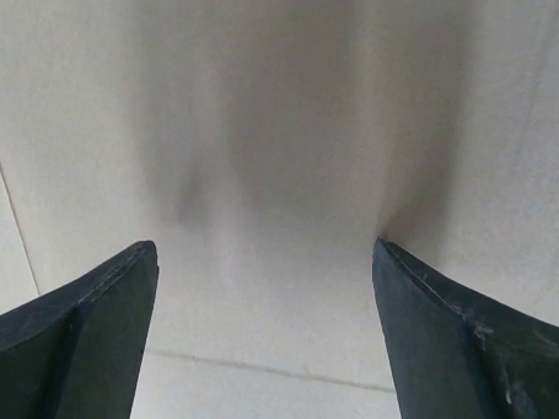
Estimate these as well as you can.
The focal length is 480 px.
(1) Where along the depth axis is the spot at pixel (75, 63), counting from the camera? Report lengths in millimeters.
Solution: 139
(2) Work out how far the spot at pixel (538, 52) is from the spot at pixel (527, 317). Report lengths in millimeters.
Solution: 66
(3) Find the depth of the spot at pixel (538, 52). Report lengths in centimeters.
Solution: 12
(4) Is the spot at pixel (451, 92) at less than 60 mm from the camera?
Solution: Nope
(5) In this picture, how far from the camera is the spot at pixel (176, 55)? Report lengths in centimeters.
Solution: 13
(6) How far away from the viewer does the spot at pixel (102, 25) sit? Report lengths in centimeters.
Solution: 13
